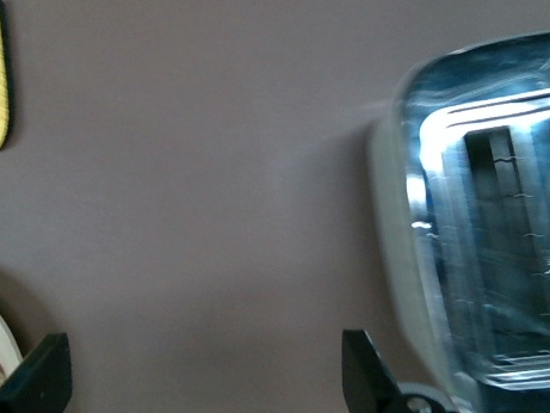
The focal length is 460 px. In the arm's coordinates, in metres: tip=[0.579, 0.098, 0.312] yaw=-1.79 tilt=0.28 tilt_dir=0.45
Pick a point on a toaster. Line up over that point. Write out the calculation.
Toaster: at (494, 140)
Where the gripper would land: (277, 260)
Gap right in the picture ~ 0.150 m
Gap up in the picture ~ 0.089 m
Picture right, in the arm's axes = (cos(yaw), sin(yaw)) = (cos(-1.79), sin(-1.79)) = (-0.217, -0.976)
Picture up, in the arm's axes = (-sin(yaw), cos(yaw)) = (0.976, -0.217)
Move = gap right * picture right + gap up * picture up = 0.150 * (-0.217, -0.976) + 0.089 * (0.976, -0.217) = (0.054, -0.166) m
Goal = tip + move = (0.579, 0.098) + (0.054, -0.166) = (0.633, -0.068) m
Distance to move = sqrt(0.054**2 + (-0.166)**2) = 0.175 m
Lined up to begin with (within 0.02 m)? 0.175 >= 0.02, so no
